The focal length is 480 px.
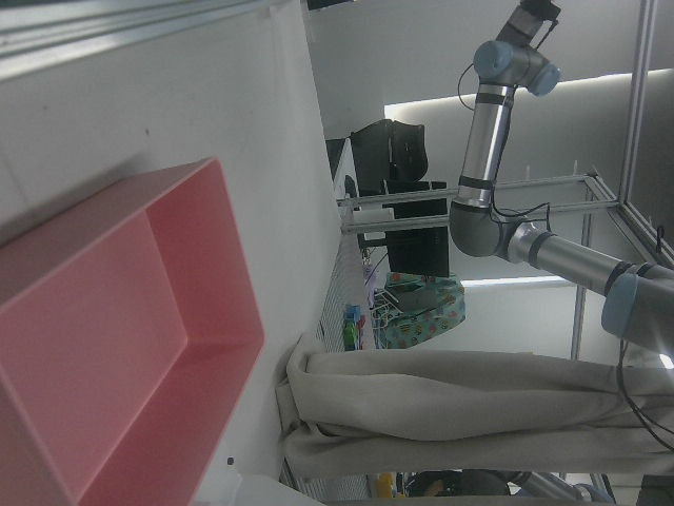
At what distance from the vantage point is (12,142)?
1.245 feet

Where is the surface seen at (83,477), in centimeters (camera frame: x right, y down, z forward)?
(-22.3, 19.7, 42.2)

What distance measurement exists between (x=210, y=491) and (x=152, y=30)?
0.570m

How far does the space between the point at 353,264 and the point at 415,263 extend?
697mm

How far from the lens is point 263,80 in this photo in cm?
99.7

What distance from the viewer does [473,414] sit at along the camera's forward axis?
2.847 ft

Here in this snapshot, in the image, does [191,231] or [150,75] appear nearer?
[191,231]

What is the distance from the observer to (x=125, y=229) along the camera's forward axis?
20.13 inches

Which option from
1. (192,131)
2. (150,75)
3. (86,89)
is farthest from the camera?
(192,131)

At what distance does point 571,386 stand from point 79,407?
84.0 centimetres

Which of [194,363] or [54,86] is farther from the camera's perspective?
[194,363]

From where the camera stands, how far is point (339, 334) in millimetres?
1549

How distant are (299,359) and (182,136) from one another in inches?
20.11

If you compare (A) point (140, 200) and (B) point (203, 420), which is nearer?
(A) point (140, 200)

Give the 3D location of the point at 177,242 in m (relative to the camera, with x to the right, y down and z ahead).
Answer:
(-0.186, -0.009, 0.556)

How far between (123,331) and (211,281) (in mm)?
113

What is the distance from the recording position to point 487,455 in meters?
0.868

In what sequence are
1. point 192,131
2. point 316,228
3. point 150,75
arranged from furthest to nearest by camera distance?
point 316,228 > point 192,131 > point 150,75

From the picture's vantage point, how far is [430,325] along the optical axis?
10.033 feet

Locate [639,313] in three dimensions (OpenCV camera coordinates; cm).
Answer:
(50.3, 10.5, 81.4)

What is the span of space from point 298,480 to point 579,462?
20.65 inches

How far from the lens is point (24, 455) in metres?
0.266

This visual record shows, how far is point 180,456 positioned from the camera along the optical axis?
444 mm
